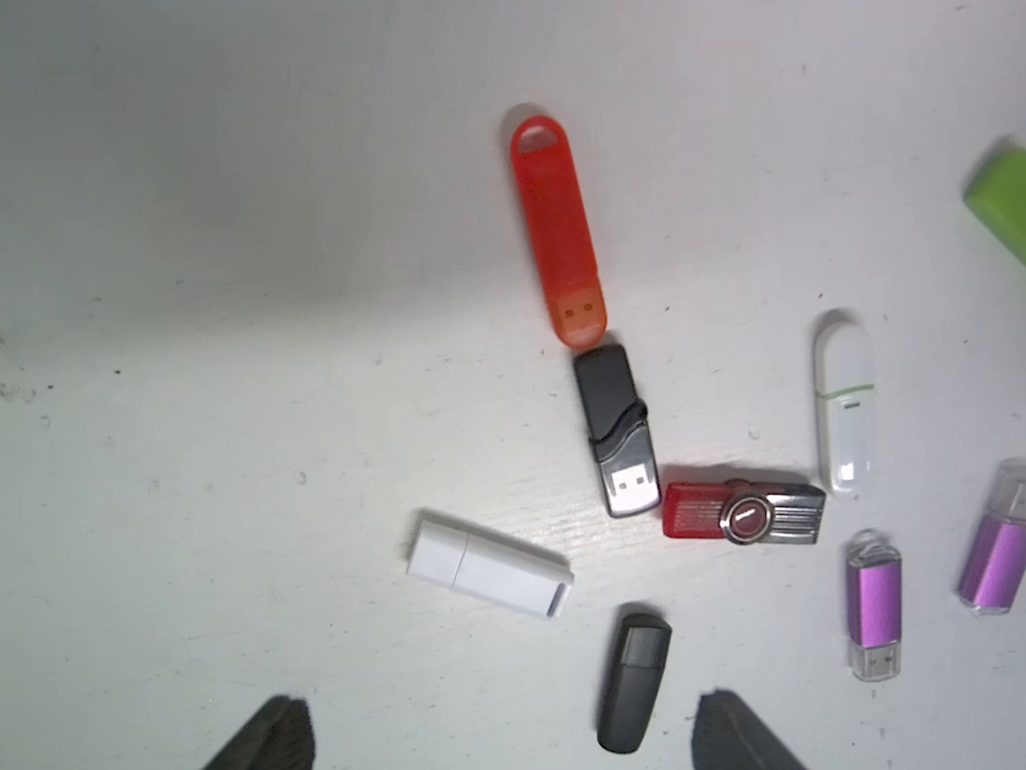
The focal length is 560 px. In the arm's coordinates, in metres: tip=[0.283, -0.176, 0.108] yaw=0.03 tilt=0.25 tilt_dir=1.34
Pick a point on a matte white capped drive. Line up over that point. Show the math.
Matte white capped drive: at (486, 568)
Spot straight below the gripper: (491, 489)
Error right in the picture ≈ -0.002 m
Error up in the picture ≈ -0.024 m
Picture right, in the arm's axes = (cos(yaw), sin(yaw)) = (cos(0.03), sin(0.03)) = (1.000, 0.030)
Picture up, in the arm's axes = (-sin(yaw), cos(yaw)) = (-0.030, 1.000)
Move = error right · picture right + error up · picture up = -0.002 · (1.000, 0.030) + (-0.024) · (-0.030, 1.000) = (-0.001, -0.024) m
Goal = tip + move = (0.283, -0.176) + (-0.001, -0.024) = (0.282, -0.200) m
Length of the move = √((-0.001)² + (-0.024)²) = 0.024 m
Lined up to begin with (within 0.02 m)? 0.024 ≥ 0.02, so no
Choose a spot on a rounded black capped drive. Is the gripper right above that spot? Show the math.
Rounded black capped drive: at (634, 678)
Spot straight below the gripper: (491, 489)
Error right in the picture ≈ 0.051 m
Error up in the picture ≈ -0.068 m
Picture right, in the arm's axes = (cos(yaw), sin(yaw)) = (cos(0.03), sin(0.03)) = (1.000, 0.030)
Picture up, in the arm's axes = (-sin(yaw), cos(yaw)) = (-0.030, 1.000)
Move = error right · picture right + error up · picture up = 0.051 · (1.000, 0.030) + (-0.068) · (-0.030, 1.000) = (0.053, -0.066) m
Goal = tip + move = (0.283, -0.176) + (0.053, -0.066) = (0.336, -0.242) m
Length of the move = √(0.053² + (-0.066)²) = 0.085 m
Lined up (within 0.02 m)? 0.085 ≥ 0.02, so no
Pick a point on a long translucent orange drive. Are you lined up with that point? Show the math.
Long translucent orange drive: at (555, 226)
Spot straight below the gripper: (491, 489)
Error right in the picture ≈ 0.019 m
Error up in the picture ≈ 0.080 m
Picture right, in the arm's axes = (cos(yaw), sin(yaw)) = (cos(0.03), sin(0.03)) = (1.000, 0.030)
Picture up, in the arm's axes = (-sin(yaw), cos(yaw)) = (-0.030, 1.000)
Move = error right · picture right + error up · picture up = 0.019 · (1.000, 0.030) + 0.080 · (-0.030, 1.000) = (0.017, 0.081) m
Goal = tip + move = (0.283, -0.176) + (0.017, 0.081) = (0.300, -0.095) m
Length of the move = √(0.017² + 0.081²) = 0.083 m
Lined up (within 0.02 m)? 0.083 ≥ 0.02, so no
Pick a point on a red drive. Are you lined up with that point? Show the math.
Red drive: at (745, 512)
Spot straight below the gripper: (491, 489)
Error right in the picture ≈ 0.084 m
Error up in the picture ≈ -0.006 m
Picture right, in the arm's axes = (cos(yaw), sin(yaw)) = (cos(0.03), sin(0.03)) = (1.000, 0.030)
Picture up, in the arm's axes = (-sin(yaw), cos(yaw)) = (-0.030, 1.000)
Move = error right · picture right + error up · picture up = 0.084 · (1.000, 0.030) + (-0.006) · (-0.030, 1.000) = (0.084, -0.003) m
Goal = tip + move = (0.283, -0.176) + (0.084, -0.003) = (0.367, -0.179) m
Length of the move = √(0.084² + (-0.003)²) = 0.084 m
Lined up (within 0.02 m)? 0.084 ≥ 0.02, so no
